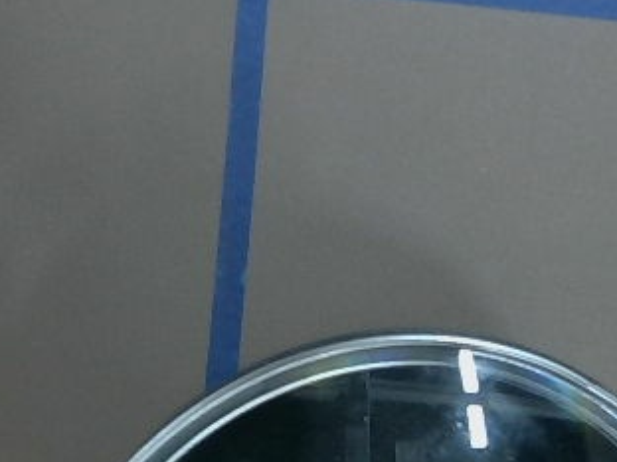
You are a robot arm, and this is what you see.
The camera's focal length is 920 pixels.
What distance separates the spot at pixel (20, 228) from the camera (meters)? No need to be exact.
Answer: 0.30 meters
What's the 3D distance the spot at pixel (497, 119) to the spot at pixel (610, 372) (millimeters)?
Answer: 95 millimeters
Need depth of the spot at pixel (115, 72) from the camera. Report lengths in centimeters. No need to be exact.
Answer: 30 centimeters
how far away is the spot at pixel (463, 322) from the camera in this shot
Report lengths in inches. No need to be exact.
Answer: 12 inches
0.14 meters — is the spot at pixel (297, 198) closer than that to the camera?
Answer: No
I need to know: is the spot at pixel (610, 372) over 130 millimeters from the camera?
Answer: Yes
